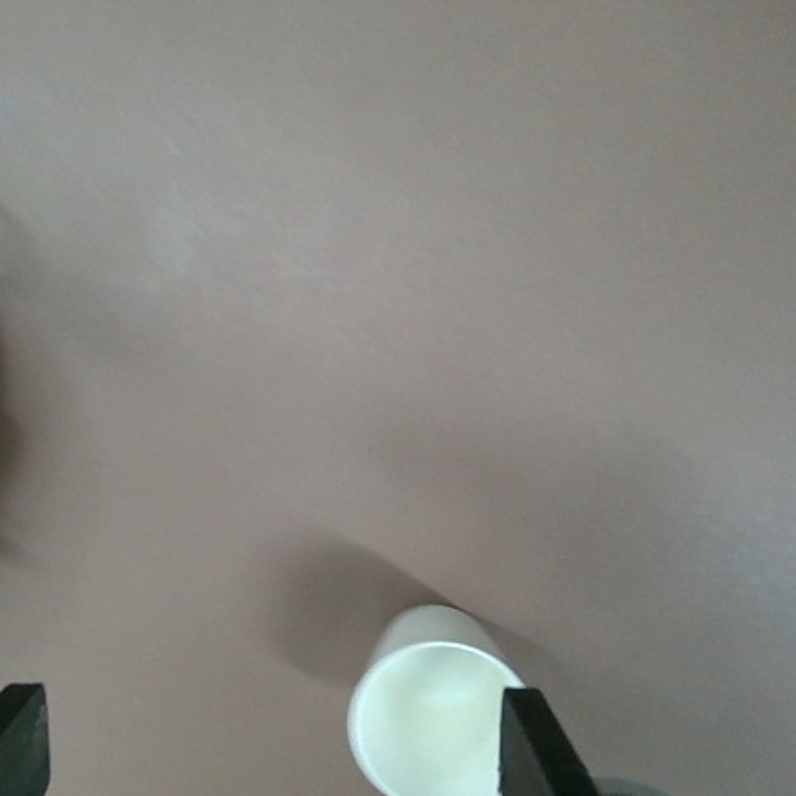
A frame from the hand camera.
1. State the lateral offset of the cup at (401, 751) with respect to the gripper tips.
right: 46 millimetres
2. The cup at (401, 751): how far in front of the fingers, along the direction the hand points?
177 millimetres
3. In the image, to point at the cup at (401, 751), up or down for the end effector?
down
